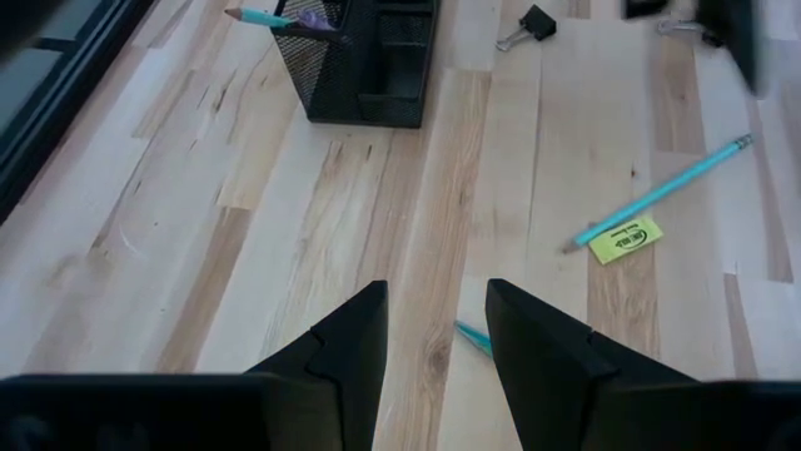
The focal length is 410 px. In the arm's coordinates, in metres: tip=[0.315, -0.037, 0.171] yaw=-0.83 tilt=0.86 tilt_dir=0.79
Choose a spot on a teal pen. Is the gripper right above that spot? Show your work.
Teal pen: at (741, 143)
Going straight down, the gripper lands at: (433, 391)
Offset right in the picture: about 0.254 m
Offset up in the picture: about 0.182 m
Picture right, in the arm's axes = (cos(yaw), sin(yaw)) = (cos(-0.83), sin(-0.83)) = (0.675, -0.738)
Picture up, in the arm's axes = (-sin(yaw), cos(yaw)) = (0.738, 0.675)
Move = offset right * picture right + offset up * picture up = 0.254 * (0.675, -0.738) + 0.182 * (0.738, 0.675) = (0.306, -0.065) m
New position = tip + move = (0.315, -0.037) + (0.306, -0.065) = (0.621, -0.102) m
Length of the move = sqrt(0.306^2 + (-0.065)^2) = 0.313 m
Lined up (within 0.02 m)? 0.313 >= 0.02, so no
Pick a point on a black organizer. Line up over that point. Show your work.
Black organizer: at (357, 64)
Going straight down, the gripper lands at: (433, 391)
Offset right in the picture: about -0.054 m
Offset up in the picture: about 0.239 m
Picture right, in the arm's axes = (cos(yaw), sin(yaw)) = (cos(-0.83), sin(-0.83)) = (0.675, -0.738)
Picture up, in the arm's axes = (-sin(yaw), cos(yaw)) = (0.738, 0.675)
Move = offset right * picture right + offset up * picture up = -0.054 * (0.675, -0.738) + 0.239 * (0.738, 0.675) = (0.140, 0.201) m
New position = tip + move = (0.315, -0.037) + (0.140, 0.201) = (0.455, 0.164) m
Length of the move = sqrt(0.140^2 + 0.201^2) = 0.245 m
Lined up before moving (within 0.02 m)? 0.245 >= 0.02, so no
